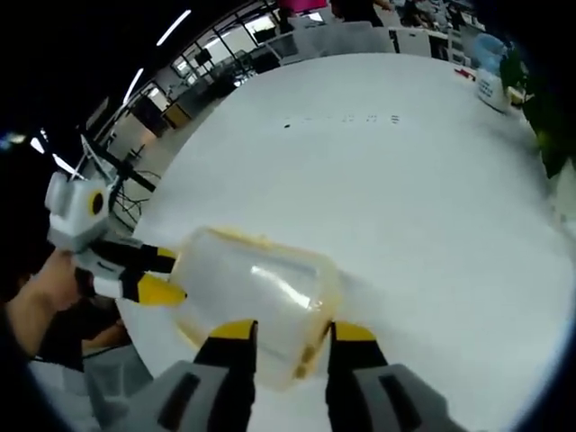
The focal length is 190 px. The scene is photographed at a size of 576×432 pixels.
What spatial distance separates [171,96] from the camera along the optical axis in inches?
127.95

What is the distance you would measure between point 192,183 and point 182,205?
0.066 metres

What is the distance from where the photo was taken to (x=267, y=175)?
304 millimetres

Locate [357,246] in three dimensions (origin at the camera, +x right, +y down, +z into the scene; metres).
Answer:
(0.074, 0.017, 0.195)

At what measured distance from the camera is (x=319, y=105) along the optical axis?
0.350 meters

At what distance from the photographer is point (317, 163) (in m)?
0.271

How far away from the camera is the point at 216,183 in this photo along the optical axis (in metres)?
0.360

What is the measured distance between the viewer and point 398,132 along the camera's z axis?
9.37 inches

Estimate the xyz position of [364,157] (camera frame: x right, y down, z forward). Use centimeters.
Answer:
(10.8, -10.5, 24.3)

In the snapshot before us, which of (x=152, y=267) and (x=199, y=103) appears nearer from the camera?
(x=152, y=267)

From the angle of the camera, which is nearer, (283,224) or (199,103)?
(283,224)

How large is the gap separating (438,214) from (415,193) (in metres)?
0.040

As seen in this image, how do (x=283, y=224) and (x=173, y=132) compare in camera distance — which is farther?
(x=173, y=132)

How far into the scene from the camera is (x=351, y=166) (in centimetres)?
24.4

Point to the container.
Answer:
[256, 301]

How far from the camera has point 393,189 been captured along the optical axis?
204mm

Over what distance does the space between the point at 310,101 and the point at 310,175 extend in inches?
10.04

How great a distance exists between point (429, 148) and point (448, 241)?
0.489 feet
